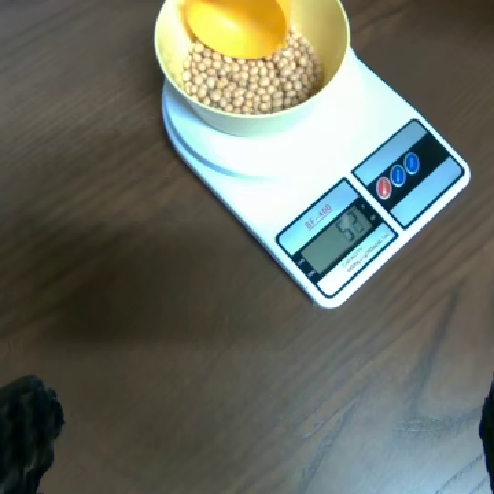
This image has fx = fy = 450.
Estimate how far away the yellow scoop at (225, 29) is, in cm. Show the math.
True size: about 6.3 cm
Opposite edges: (191, 29), (287, 29)
Size in the image = 287 - 191 = 96 px
Distance = focal length * true size / size in the image = 450 * 6.3 / 96 = 29.5 cm
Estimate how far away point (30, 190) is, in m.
0.325
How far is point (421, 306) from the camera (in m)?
0.307
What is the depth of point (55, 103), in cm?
34.7
